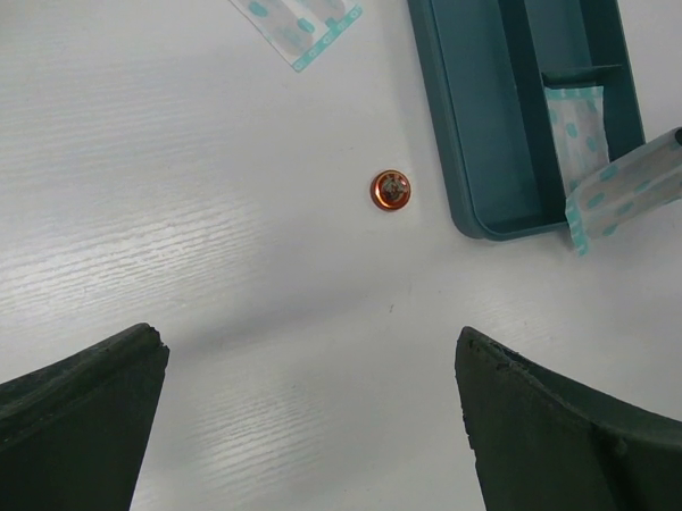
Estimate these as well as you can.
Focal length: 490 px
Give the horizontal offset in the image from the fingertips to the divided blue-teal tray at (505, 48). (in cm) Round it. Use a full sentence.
Lining my fingers up with the divided blue-teal tray at (505, 48) takes a sideways move of 13 centimeters right.
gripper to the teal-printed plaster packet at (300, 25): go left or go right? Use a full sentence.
In this image, the teal-printed plaster packet at (300, 25) sits on the gripper's left.
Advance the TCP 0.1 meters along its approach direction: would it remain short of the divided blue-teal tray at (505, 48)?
yes
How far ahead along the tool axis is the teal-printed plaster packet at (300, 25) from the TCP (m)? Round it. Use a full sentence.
Along the tool axis, the teal-printed plaster packet at (300, 25) sits beyond the tool tip by 0.24 meters.
